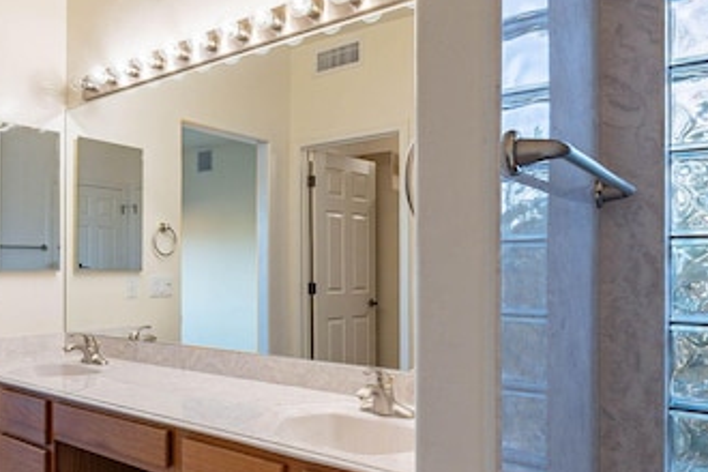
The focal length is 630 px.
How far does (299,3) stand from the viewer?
207cm

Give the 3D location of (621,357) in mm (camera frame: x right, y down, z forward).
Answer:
(564, 267, 1482)

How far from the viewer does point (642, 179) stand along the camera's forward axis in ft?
4.82

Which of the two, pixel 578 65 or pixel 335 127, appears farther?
pixel 335 127

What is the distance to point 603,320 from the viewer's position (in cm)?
149

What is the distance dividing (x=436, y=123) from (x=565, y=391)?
57 cm

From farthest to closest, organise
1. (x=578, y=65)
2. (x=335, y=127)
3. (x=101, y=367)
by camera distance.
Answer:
(x=101, y=367)
(x=335, y=127)
(x=578, y=65)

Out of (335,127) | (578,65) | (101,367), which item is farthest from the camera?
(101,367)

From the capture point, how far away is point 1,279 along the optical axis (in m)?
2.48

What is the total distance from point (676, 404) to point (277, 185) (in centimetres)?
128

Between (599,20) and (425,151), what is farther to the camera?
(599,20)

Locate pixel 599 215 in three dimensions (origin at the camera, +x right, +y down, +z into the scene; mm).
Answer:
(522, -41, 1499)

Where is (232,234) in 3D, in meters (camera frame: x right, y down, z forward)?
(-0.46, 0.00, 2.27)

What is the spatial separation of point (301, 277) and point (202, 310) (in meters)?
0.49

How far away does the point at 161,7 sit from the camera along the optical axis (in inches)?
98.4

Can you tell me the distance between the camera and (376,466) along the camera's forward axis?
4.25ft

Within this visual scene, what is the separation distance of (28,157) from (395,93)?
1.71 metres

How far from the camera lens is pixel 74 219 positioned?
271 centimetres

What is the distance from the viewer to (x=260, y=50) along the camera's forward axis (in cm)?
220

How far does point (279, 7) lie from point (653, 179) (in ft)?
4.22

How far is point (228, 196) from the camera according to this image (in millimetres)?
2277

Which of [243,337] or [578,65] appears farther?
[243,337]

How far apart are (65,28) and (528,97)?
2562 millimetres
